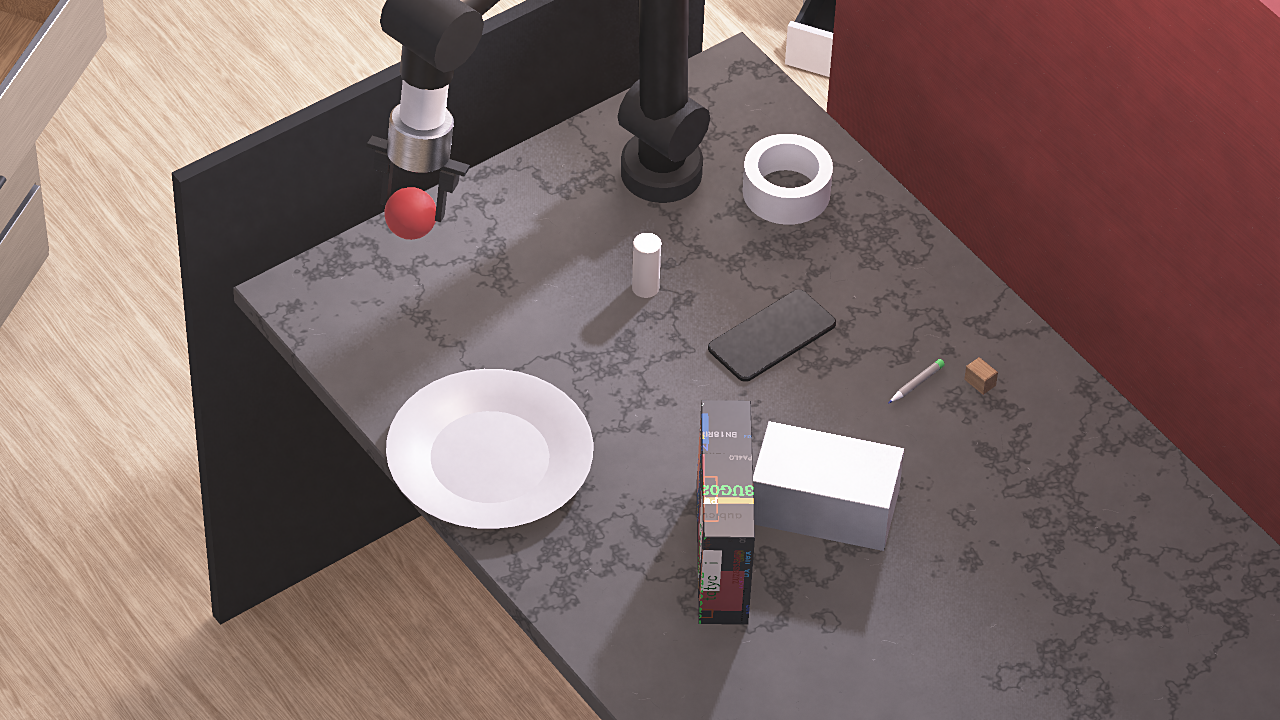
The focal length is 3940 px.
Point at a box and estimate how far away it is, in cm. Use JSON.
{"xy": [725, 512], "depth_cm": 437.0}
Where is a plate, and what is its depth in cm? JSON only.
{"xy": [489, 448], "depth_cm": 462.3}
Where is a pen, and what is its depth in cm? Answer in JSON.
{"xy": [918, 380], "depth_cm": 470.1}
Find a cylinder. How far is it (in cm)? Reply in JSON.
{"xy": [646, 265], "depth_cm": 474.4}
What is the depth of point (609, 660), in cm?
443.1
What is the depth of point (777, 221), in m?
4.872
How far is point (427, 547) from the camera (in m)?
5.509
